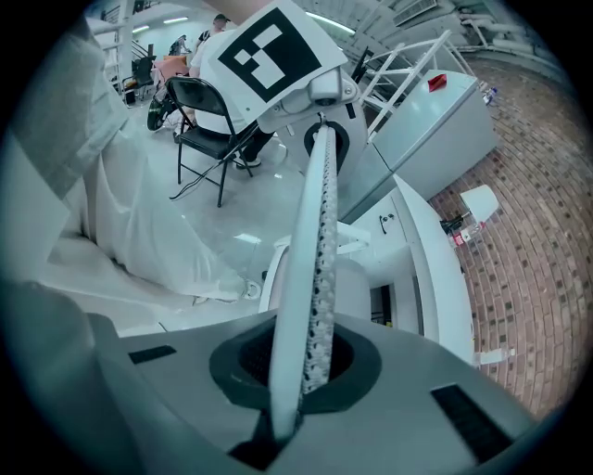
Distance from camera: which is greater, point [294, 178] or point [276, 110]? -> point [294, 178]
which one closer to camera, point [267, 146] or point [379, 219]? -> point [379, 219]
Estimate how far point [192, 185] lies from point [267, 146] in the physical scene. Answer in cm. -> 102.7 centimetres
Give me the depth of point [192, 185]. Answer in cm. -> 90.7 centimetres
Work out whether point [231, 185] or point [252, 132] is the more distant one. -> point [231, 185]
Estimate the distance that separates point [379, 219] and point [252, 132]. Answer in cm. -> 95.4 centimetres
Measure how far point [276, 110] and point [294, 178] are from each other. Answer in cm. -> 138.3 centimetres
